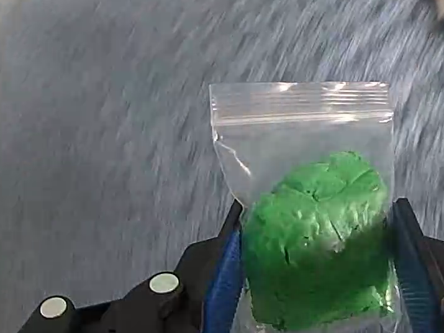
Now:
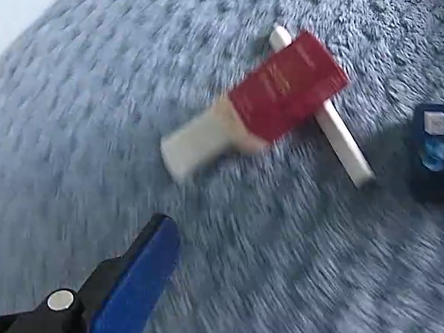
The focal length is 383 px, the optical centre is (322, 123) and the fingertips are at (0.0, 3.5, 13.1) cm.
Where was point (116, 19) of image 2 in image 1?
out of view
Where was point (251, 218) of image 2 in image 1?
[355, 8]
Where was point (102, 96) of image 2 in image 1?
out of view
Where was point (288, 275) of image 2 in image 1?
[361, 47]
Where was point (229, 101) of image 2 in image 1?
out of view
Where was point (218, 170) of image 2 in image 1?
out of view
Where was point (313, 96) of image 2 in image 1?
out of view
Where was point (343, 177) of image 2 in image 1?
[433, 9]
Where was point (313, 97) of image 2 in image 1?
out of view
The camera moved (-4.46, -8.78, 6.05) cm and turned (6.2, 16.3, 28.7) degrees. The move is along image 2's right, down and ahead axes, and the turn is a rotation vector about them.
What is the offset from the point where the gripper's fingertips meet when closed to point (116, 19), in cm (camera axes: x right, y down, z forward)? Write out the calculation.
Match in image 1: out of view, so can't triangulate
Depth: about 27.6 cm
Right of the camera: about -17.1 cm
Down from the camera: about -8.6 cm
From the fingertips = (right, down, depth) - fingertips = (-17.1, -8.6, 27.6) - (0.0, 3.5, 13.1) = (-17.1, -12.1, 14.5) cm
If I closed now, would that point be between the fingertips? no
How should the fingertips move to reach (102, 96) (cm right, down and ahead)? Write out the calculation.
Match in image 1: out of view, so can't triangulate
Depth: about 24.1 cm
Right of the camera: about -15.7 cm
Down from the camera: about -1.9 cm
From the fingertips = (right, down, depth) - fingertips = (-15.7, -1.9, 24.1) - (0.0, 3.5, 13.1) = (-15.7, -5.4, 11.0) cm
If I closed now, would that point be between the fingertips? no
